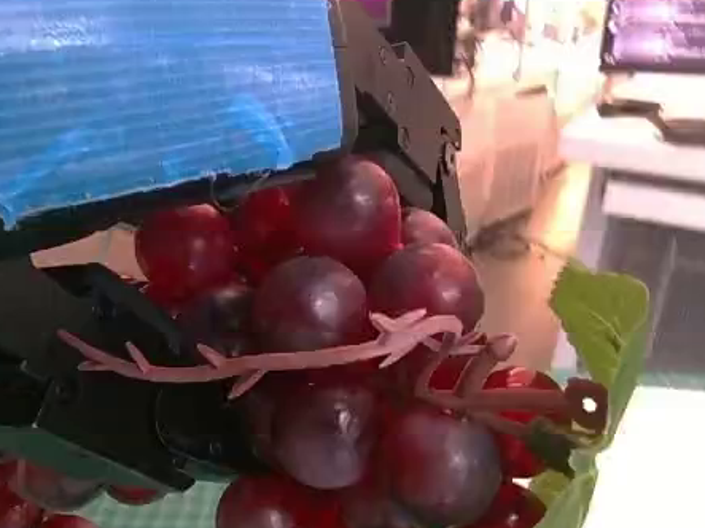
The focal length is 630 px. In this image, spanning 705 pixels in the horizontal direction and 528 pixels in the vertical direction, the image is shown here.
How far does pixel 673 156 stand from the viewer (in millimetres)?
1121

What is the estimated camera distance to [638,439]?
31.0 centimetres

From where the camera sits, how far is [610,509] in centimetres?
28.6

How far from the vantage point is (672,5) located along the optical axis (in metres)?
1.137

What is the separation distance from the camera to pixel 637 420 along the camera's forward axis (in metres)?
0.315
